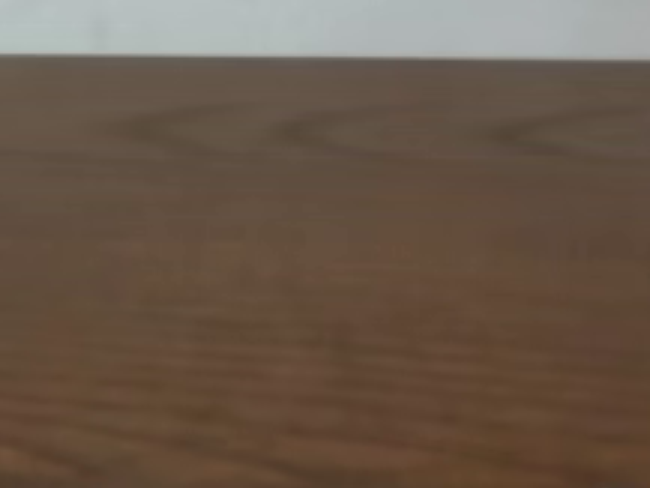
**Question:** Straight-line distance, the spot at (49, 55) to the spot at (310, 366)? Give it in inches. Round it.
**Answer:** 13

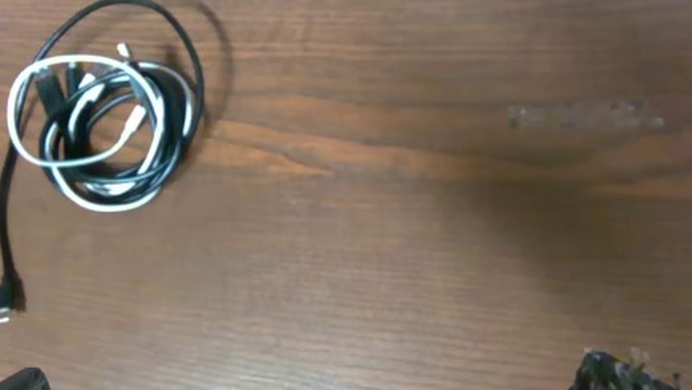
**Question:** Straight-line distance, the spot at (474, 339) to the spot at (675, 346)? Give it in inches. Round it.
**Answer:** 4

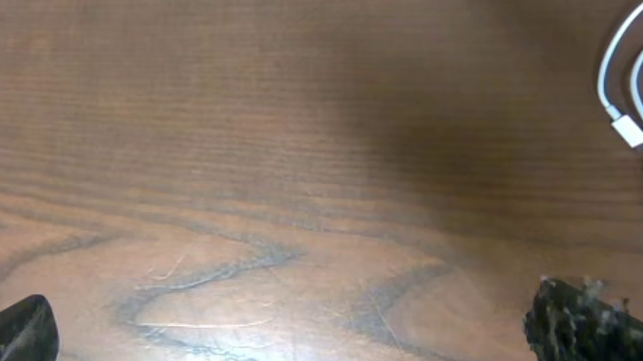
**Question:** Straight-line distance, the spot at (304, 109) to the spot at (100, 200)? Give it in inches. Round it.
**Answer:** 5

